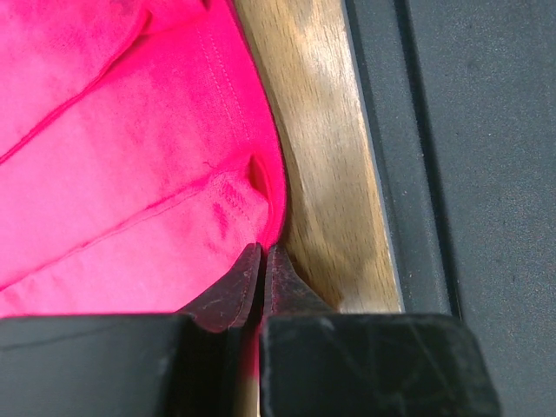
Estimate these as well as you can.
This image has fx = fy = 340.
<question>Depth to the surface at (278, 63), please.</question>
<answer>Approximately 0.148 m.</answer>
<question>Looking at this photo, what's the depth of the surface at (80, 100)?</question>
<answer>It's about 0.190 m away.</answer>
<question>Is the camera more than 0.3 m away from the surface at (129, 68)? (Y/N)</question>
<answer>N</answer>
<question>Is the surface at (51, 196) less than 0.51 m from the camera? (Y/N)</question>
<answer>Y</answer>
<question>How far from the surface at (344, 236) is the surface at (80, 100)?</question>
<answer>About 0.164 m, straight-line.</answer>
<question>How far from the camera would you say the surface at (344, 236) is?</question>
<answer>About 0.150 m.</answer>
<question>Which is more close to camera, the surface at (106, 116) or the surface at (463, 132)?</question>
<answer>The surface at (463, 132) is in front.</answer>
